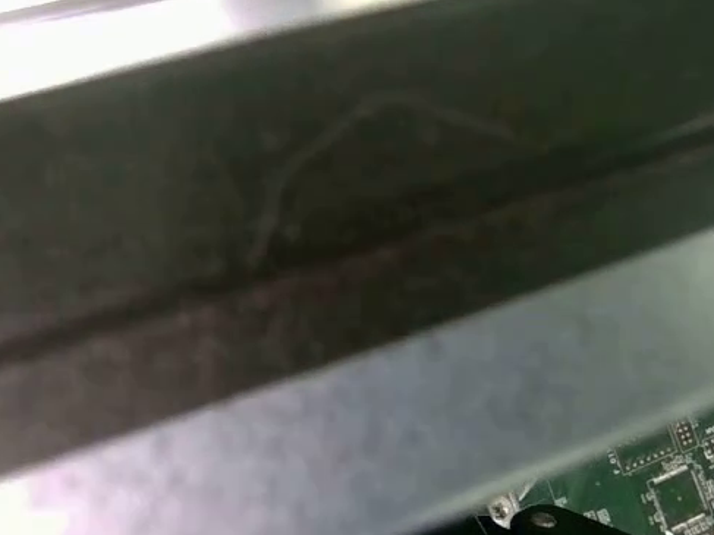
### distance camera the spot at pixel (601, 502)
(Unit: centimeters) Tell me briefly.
Roughly 17.9 centimeters from the viewpoint.

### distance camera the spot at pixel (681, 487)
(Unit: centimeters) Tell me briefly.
Roughly 18.3 centimeters from the viewpoint.

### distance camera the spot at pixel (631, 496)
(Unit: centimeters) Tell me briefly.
Roughly 18.0 centimeters from the viewpoint.

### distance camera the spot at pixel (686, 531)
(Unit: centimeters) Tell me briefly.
Roughly 18.2 centimeters from the viewpoint.

